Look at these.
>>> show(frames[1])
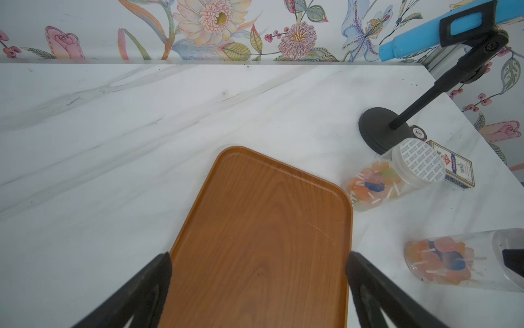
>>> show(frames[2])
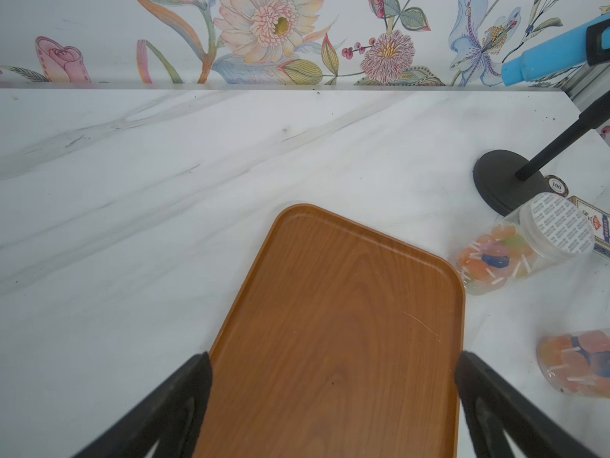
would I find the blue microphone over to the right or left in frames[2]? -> Right.
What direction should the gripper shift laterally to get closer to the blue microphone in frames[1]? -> Right.
